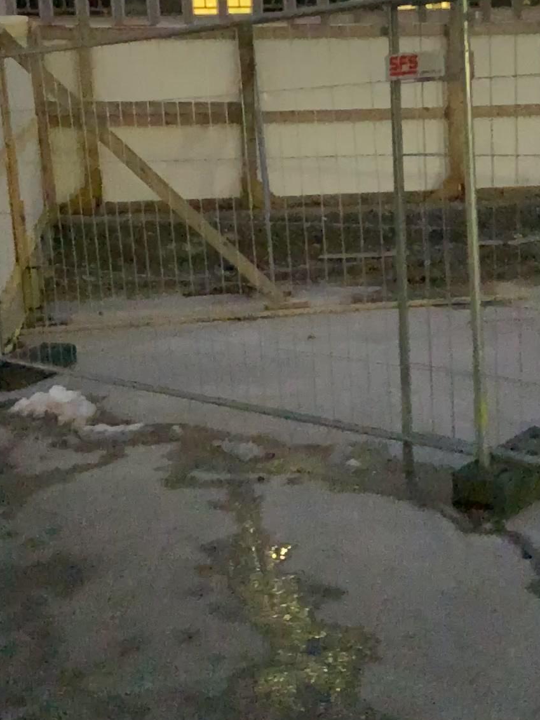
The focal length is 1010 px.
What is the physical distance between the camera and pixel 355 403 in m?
4.46

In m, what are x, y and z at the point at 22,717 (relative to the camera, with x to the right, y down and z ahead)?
(-0.64, 0.92, 2.79)

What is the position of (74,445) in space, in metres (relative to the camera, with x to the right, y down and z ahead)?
(-0.94, 0.41, 5.01)

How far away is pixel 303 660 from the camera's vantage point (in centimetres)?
296

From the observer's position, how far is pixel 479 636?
9.92 ft

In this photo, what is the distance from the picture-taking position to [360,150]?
13.4ft

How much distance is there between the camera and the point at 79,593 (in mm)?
3449

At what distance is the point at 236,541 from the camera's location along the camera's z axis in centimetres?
380

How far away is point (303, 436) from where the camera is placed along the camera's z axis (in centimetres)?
475

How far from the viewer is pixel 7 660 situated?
3.07m

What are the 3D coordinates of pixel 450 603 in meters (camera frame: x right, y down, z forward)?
(0.57, 0.76, 3.23)

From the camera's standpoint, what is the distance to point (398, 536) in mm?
3751
